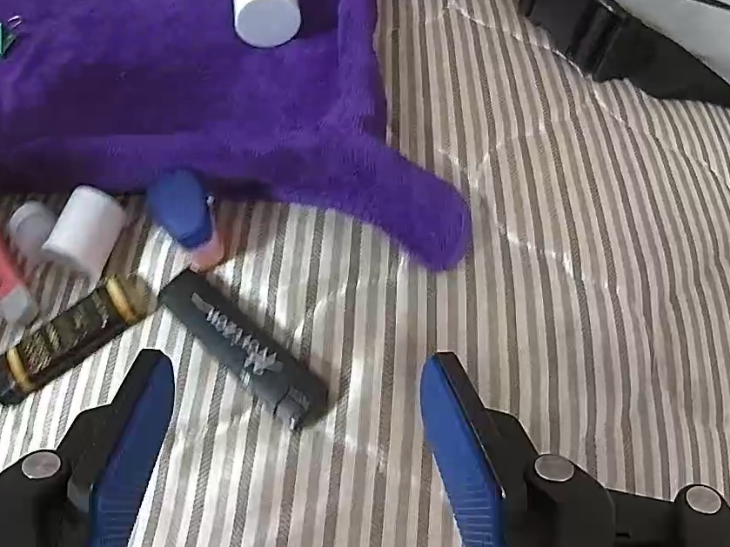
Which way does the blue cap at (177, 201) travel if it's shoved inward, toward the photo's middle, left or right?
right
If the robot kept only the right half of the image, would the blue cap at (177, 201) still be visible?
no
